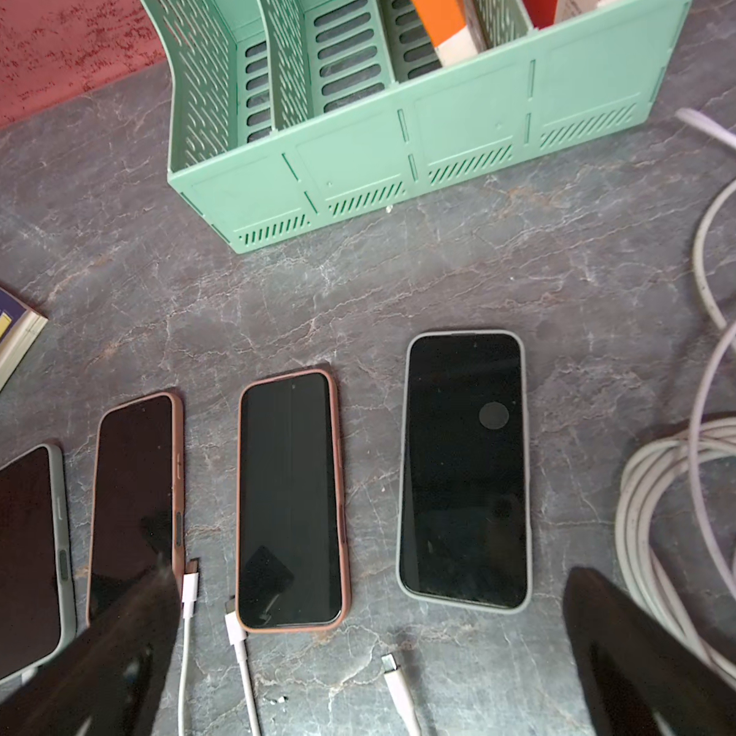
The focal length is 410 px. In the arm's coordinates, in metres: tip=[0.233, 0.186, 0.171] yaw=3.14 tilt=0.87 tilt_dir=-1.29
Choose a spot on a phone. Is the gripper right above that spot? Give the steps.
Phone: at (464, 530)
Going straight down, the gripper lands at: (452, 557)
Offset right in the image ≈ 0.008 m
Offset up in the image ≈ 0.014 m
Image right, in the arm's axes = (cos(yaw), sin(yaw)) = (cos(3.14), sin(3.14)) = (-1.000, 0.002)
Image up, in the arm's axes = (-sin(yaw), cos(yaw)) = (-0.002, -1.000)
Move = offset right · image right + offset up · image up = 0.008 · (-1.000, 0.002) + 0.014 · (-0.002, -1.000) = (-0.008, -0.014) m
New position = tip + move = (0.233, 0.186) + (-0.008, -0.014) = (0.225, 0.172) m
Distance to move = √((-0.008)² + (-0.014)²) = 0.016 m
Lined up (within 0.02 m)? 0.016 < 0.02, so yes
